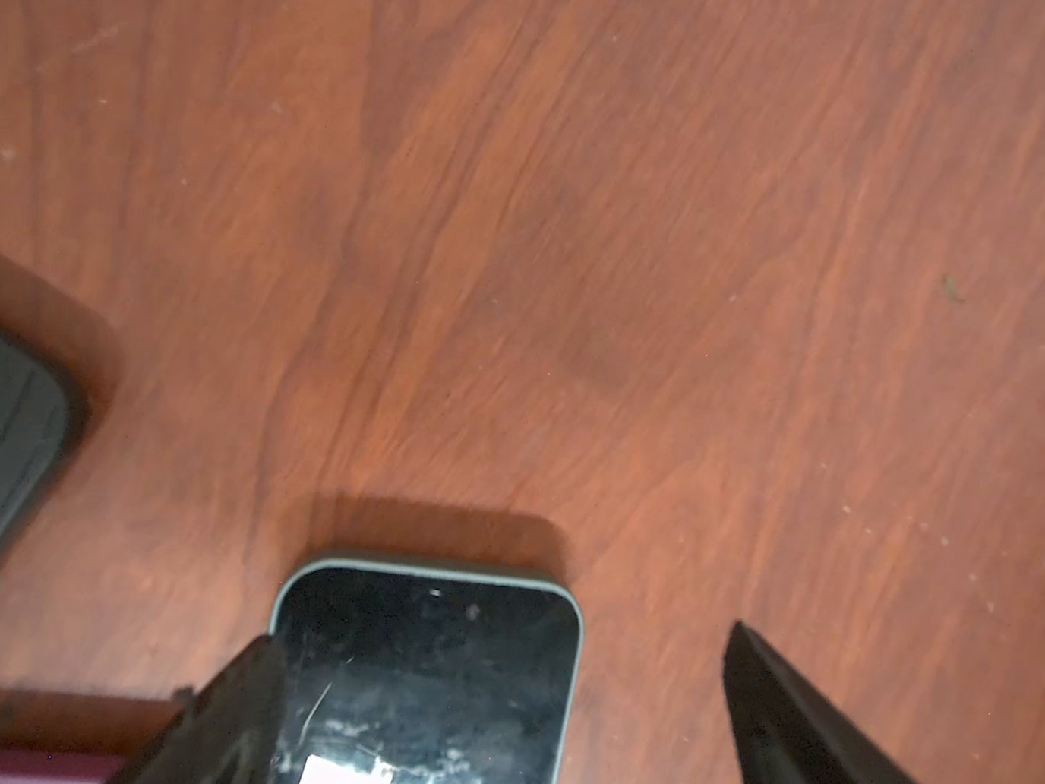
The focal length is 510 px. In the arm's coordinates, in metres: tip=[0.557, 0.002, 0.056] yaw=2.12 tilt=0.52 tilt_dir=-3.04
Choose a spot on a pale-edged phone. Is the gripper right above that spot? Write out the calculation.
Pale-edged phone: pixel (427, 677)
Where the gripper would land: (478, 575)
Offset right in the image ~ -0.012 m
Offset up in the image ~ -0.022 m
Image right, in the arm's axes = (cos(yaw), sin(yaw)) = (cos(2.12), sin(2.12)) = (-0.522, 0.853)
Image up, in the arm's axes = (-sin(yaw), cos(yaw)) = (-0.853, -0.522)
Move = offset right * image right + offset up * image up = -0.012 * (-0.522, 0.853) + (-0.022) * (-0.853, -0.522) = (0.025, 0.001) m
Target = tip + move = (0.557, 0.002) + (0.025, 0.001) = (0.582, 0.003) m
Length of the move = sqrt(0.025**2 + 0.001**2) = 0.025 m
Lined up (within 0.02 m)? 0.025 >= 0.02, so no
